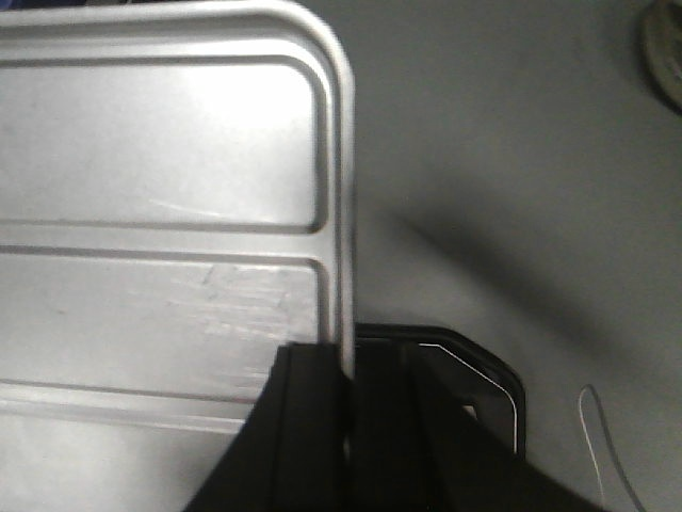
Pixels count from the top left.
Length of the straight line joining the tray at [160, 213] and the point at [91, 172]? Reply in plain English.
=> My estimate is 1.8 centimeters.
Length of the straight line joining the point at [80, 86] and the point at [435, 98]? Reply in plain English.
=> My estimate is 94.5 centimeters.
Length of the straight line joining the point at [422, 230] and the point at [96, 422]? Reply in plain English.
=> My estimate is 88.5 centimeters.
